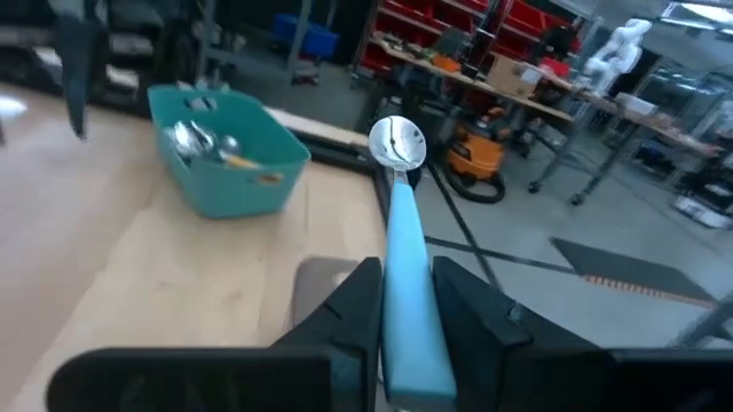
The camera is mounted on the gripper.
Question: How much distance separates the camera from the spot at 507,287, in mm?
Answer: Looks like 2075 mm.

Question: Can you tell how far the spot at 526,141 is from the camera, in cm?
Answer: Around 408.4 cm.

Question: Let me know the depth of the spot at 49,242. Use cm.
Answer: It's about 32.8 cm away.

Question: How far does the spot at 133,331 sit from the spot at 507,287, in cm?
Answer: It's about 205.9 cm.

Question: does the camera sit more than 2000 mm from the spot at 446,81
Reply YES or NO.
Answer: YES.

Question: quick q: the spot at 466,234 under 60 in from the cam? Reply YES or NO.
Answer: NO.

